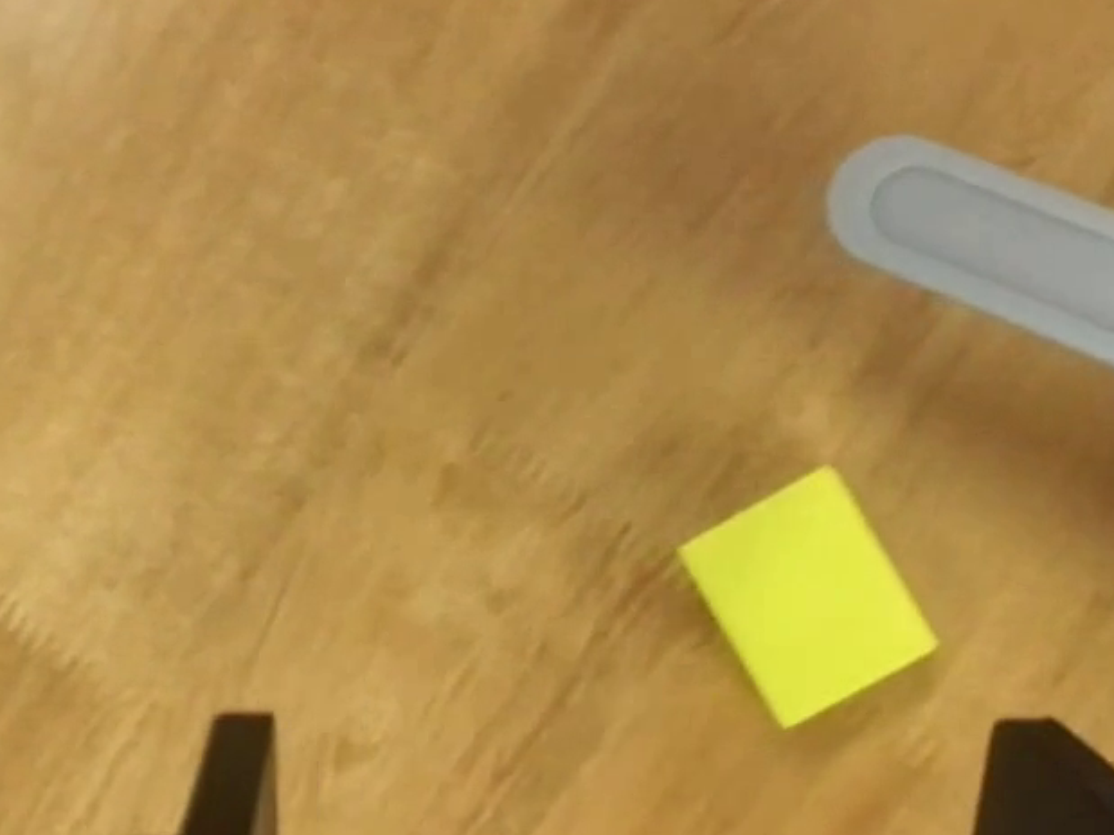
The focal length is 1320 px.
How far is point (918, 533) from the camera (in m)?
0.238
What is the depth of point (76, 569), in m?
0.258
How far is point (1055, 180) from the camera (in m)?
0.235
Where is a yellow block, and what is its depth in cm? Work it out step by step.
Pixel: (807, 598)
Opposite edges: (752, 504), (862, 692)
Span in pixels = √((862 − 752)² + (692 − 504)²) = 218 px
Physical span ≈ 3.5 cm
Distance from the camera = focal length × physical span ÷ span in pixels = 1320 × 3.5 ÷ 218 = 21.2 cm
